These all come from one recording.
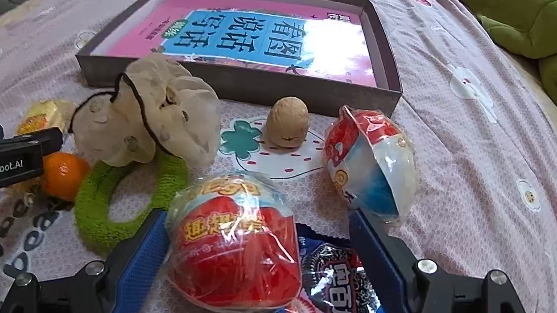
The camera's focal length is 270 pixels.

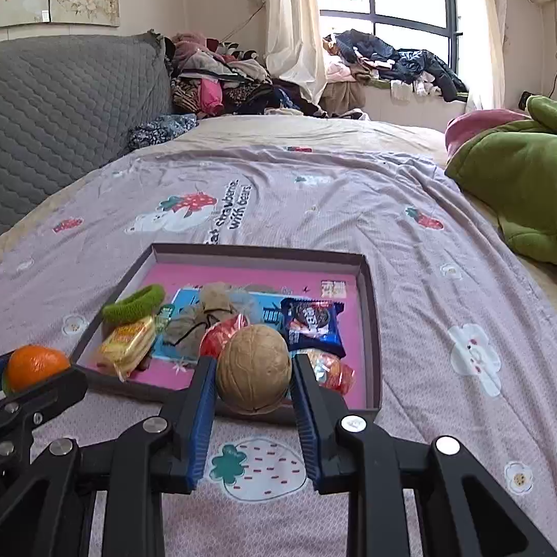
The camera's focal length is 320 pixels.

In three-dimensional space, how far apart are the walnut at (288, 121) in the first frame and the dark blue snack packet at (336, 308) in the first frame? 11.2 centimetres
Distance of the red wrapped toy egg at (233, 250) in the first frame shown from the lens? 8.3 centimetres
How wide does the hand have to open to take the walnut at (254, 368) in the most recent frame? 2.6 centimetres
